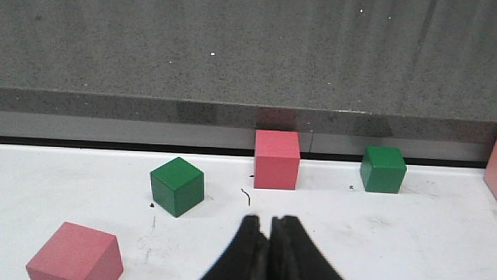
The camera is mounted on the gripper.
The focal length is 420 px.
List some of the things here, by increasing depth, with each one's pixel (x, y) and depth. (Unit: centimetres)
1. green block: [177, 185]; 51.4 cm
2. red block: [277, 156]; 55.6 cm
3. green block: [383, 169]; 58.1 cm

